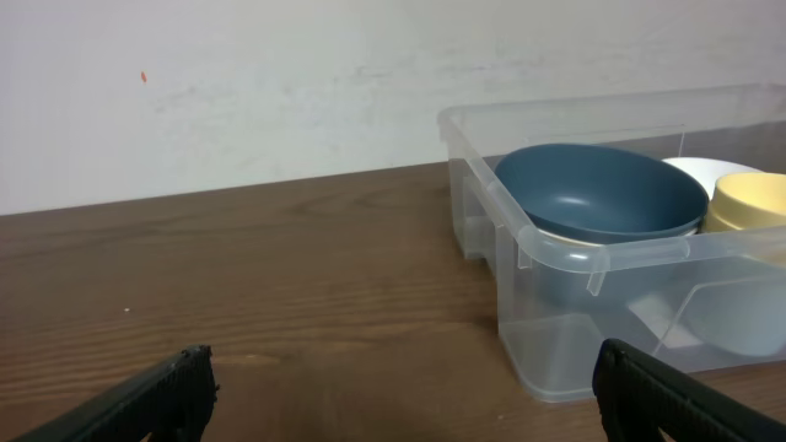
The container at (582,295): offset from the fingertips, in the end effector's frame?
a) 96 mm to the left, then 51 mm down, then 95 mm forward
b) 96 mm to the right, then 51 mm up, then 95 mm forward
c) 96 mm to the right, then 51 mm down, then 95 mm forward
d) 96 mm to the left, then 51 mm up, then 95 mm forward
c
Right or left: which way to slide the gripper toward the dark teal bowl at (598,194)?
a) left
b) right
b
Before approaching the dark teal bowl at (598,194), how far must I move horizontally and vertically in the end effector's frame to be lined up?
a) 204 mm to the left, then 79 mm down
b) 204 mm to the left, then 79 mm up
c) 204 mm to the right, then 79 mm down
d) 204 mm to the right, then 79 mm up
c
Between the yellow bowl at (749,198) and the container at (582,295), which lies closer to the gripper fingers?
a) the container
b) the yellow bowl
a
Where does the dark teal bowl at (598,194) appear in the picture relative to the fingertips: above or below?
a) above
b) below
a
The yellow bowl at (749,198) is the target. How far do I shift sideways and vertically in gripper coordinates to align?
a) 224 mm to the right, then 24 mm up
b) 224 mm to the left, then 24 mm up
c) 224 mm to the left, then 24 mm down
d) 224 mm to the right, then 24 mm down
d
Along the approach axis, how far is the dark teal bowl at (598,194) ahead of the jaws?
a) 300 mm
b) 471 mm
a
